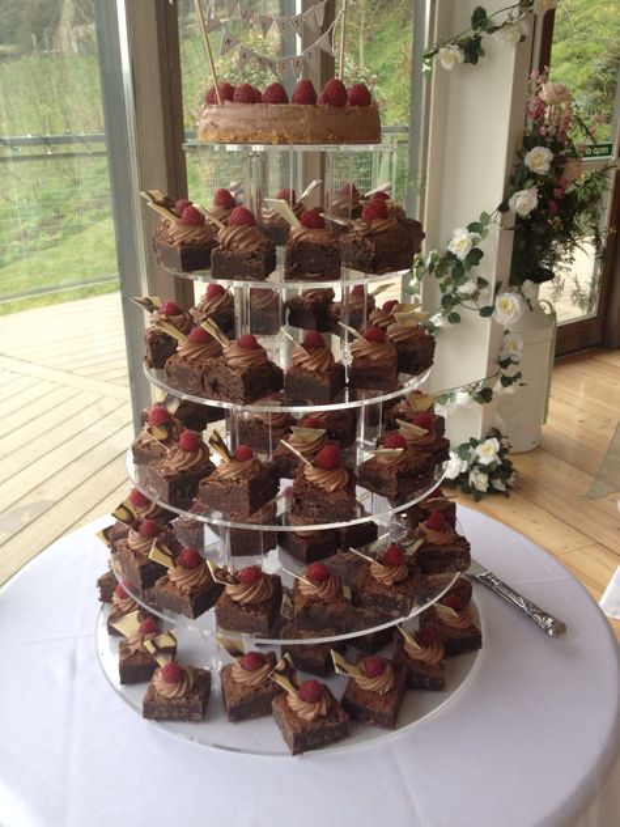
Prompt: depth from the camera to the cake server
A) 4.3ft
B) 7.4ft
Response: A

